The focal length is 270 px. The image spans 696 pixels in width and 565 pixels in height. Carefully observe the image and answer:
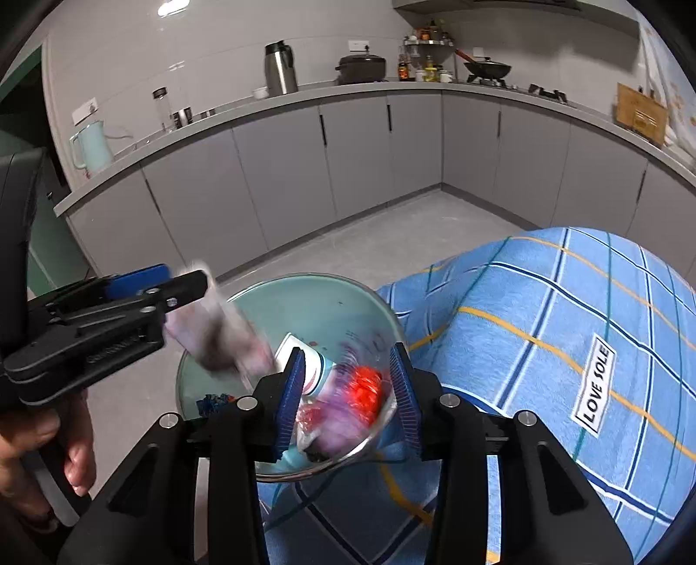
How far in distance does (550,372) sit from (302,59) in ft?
6.124

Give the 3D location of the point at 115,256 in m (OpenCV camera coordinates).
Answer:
(-0.971, -0.123, 0.823)

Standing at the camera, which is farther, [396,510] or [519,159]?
[519,159]

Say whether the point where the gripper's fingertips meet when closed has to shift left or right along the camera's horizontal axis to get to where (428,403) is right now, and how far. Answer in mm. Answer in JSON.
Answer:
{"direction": "right", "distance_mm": 26}

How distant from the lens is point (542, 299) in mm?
204

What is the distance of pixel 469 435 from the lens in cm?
5.9

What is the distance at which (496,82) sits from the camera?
1062 mm

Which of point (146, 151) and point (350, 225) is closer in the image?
point (146, 151)

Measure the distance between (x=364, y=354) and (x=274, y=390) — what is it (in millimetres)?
249

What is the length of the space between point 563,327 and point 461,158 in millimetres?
1584

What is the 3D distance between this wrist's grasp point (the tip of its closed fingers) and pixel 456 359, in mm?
102

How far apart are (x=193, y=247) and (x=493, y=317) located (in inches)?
45.92

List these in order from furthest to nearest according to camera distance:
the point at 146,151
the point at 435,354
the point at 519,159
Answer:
the point at 519,159
the point at 146,151
the point at 435,354

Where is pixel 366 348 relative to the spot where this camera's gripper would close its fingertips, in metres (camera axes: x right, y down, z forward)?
(0.025, 0.040, 0.191)

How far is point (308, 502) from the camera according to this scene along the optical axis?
0.164 metres

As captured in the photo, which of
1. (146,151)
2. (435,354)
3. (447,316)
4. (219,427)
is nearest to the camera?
(219,427)

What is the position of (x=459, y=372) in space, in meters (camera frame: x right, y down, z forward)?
(0.082, 0.063, 0.174)

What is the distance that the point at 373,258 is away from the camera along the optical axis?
1274 mm

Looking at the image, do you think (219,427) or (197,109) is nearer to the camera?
(219,427)

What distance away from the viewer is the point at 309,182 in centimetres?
119.0

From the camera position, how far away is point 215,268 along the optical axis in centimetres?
115.9

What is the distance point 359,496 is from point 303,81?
6.142ft

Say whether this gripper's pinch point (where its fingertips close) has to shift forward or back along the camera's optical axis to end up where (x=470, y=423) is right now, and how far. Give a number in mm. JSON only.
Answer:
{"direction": "back", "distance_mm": 66}

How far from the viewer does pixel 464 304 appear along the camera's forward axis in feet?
0.746

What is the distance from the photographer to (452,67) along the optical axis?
147.1 cm

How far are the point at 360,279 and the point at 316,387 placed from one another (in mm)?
894

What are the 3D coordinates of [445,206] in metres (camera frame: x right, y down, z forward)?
(0.637, -0.495, 1.560)
